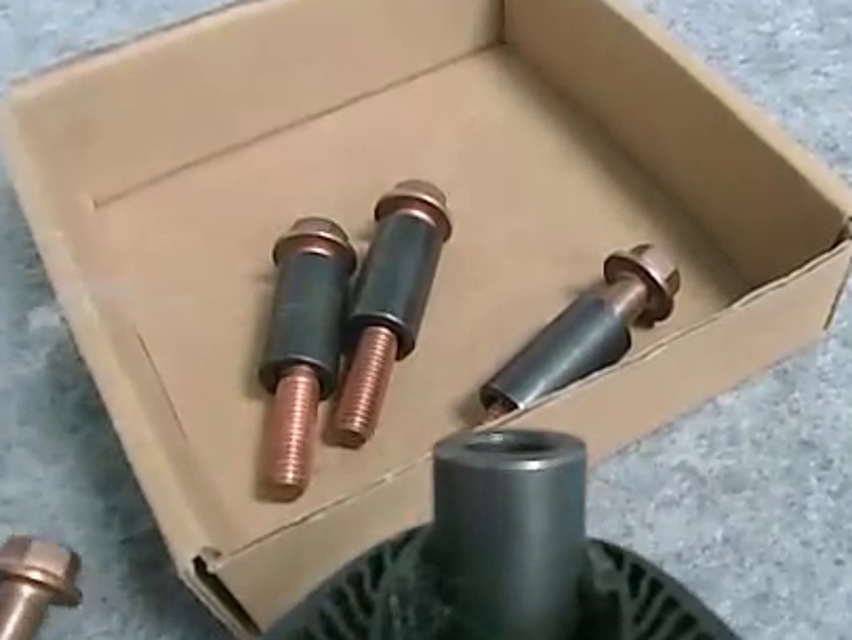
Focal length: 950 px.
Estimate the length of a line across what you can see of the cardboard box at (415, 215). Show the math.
Actual size: about 15.3 cm
Endpoints: (96, 379), (706, 67)
Apparent size = sqrt((706 - 96)^2 + (379 - 67)^2) = 685 px
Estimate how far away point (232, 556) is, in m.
0.160
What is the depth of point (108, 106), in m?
0.250
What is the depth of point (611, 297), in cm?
21.8
